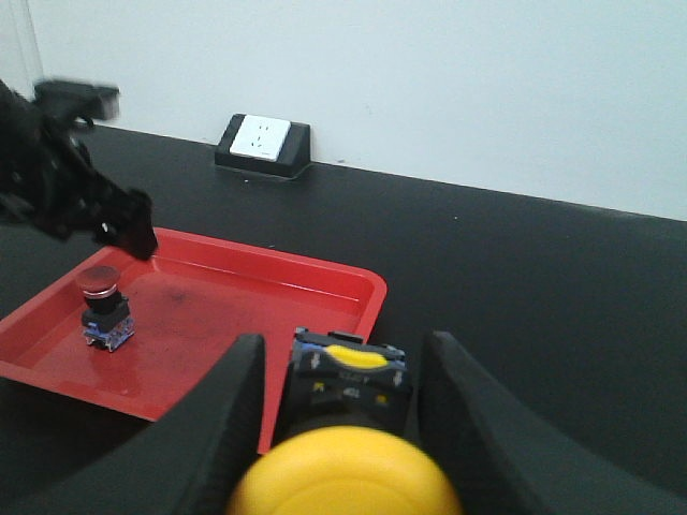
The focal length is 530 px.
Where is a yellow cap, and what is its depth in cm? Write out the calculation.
Pixel: (345, 469)
Edge pixels: (249, 470), (440, 470)
Apparent size = 440 - 249 = 191 px
Physical size ≈ 3.1 cm
Distance from the camera = focal length * physical size / apparent size = 530 * 3.1 / 191 = 8.6 cm
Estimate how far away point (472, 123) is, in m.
0.86
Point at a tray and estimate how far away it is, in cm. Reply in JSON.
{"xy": [206, 290], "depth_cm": 60.7}
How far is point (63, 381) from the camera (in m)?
0.44
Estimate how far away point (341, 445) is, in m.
0.09
